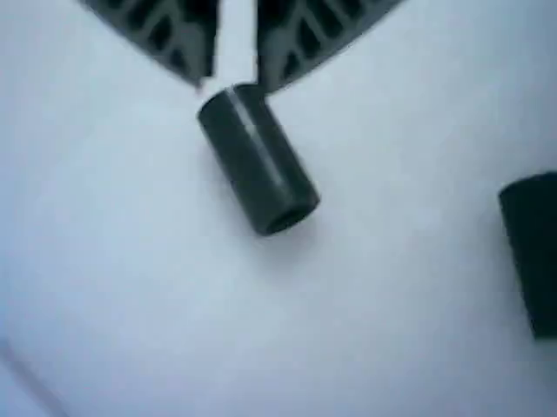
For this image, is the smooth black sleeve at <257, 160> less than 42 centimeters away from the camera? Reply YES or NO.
YES

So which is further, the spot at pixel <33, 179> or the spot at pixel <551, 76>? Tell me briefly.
My answer is the spot at pixel <551, 76>.

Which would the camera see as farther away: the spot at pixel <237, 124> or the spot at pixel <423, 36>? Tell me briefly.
Farther: the spot at pixel <423, 36>

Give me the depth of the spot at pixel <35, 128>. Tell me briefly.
Around 22.0 centimeters.

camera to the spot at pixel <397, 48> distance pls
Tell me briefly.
About 24.0 centimeters from the camera.

